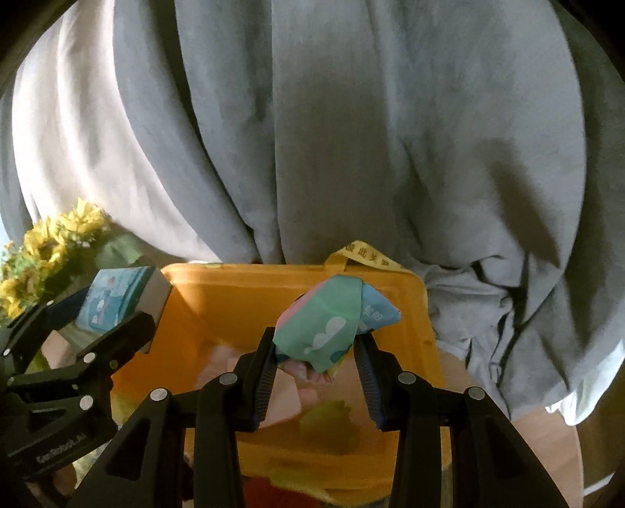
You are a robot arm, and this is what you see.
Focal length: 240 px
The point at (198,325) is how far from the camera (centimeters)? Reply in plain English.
The depth is 29.8cm.
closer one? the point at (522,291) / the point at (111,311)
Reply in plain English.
Should be the point at (111,311).
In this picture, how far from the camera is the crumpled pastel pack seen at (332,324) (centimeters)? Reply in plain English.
About 9.4cm from the camera.
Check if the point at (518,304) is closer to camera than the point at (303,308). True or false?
False.
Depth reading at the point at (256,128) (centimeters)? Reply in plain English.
The depth is 21.2cm.
